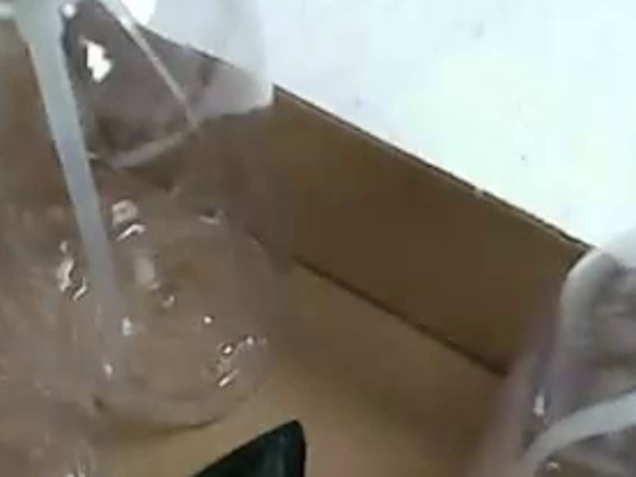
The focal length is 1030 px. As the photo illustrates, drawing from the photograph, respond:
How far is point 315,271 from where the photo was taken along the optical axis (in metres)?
0.199

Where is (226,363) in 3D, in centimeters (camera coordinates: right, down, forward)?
(-1.7, 2.3, 18.7)

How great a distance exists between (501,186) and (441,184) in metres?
0.057

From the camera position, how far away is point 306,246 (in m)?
0.194

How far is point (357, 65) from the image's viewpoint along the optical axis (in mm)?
228

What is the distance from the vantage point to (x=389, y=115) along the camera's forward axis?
0.221 metres

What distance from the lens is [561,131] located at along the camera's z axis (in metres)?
0.218

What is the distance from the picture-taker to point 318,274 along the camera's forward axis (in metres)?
0.199

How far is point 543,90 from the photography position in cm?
22.3

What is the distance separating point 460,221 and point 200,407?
0.192ft

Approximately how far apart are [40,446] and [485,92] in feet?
0.378

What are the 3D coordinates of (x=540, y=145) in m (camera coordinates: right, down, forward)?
(0.047, -0.019, 0.217)

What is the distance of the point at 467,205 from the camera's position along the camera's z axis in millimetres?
158

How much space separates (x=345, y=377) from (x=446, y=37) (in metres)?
0.084

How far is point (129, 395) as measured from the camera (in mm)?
184

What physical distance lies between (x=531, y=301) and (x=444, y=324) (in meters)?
0.025

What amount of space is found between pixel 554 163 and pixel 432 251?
55mm

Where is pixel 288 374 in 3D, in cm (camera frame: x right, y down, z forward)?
(-0.6, 2.5, 19.0)
